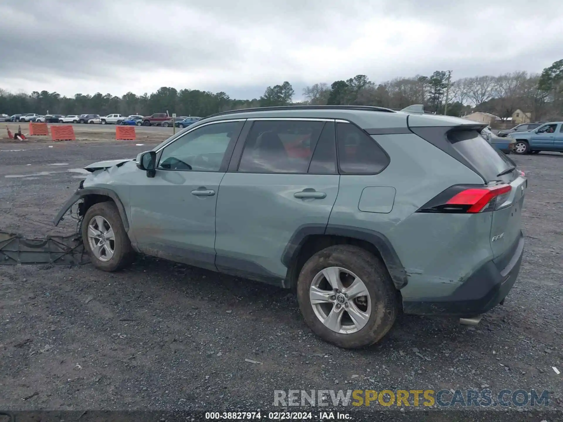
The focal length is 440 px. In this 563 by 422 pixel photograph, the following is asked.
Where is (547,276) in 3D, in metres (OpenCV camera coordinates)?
(2.99, 0.73, 4.98)

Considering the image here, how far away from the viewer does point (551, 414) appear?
8.95 ft

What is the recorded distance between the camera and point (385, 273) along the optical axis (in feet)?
10.6

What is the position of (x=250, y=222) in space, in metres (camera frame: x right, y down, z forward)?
(-0.26, 0.10, 3.74)

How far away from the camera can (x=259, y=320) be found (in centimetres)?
393

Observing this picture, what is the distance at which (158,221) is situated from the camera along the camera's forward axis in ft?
14.4

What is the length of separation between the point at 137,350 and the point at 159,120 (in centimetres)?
5830

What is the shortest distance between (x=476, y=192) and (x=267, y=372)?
6.18 ft

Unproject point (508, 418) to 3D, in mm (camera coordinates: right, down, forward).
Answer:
(1377, 1258, 2691)

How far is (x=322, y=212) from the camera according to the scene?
3354 mm

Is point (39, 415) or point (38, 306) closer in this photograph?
point (39, 415)

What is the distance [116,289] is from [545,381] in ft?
12.6

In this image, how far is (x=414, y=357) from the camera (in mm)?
3365

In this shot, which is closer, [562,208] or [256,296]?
[256,296]

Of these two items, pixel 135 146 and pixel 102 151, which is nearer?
pixel 102 151

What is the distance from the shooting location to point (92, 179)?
505 centimetres

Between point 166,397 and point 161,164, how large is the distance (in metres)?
2.38

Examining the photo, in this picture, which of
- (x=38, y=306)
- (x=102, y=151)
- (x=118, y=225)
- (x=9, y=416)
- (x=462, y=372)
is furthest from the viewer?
(x=102, y=151)

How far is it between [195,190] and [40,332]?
1.72 meters

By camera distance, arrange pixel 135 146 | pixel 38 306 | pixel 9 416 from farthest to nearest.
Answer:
1. pixel 135 146
2. pixel 38 306
3. pixel 9 416

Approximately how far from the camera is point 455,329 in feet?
12.5

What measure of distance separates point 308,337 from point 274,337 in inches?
11.2

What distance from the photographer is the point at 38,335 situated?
11.7ft
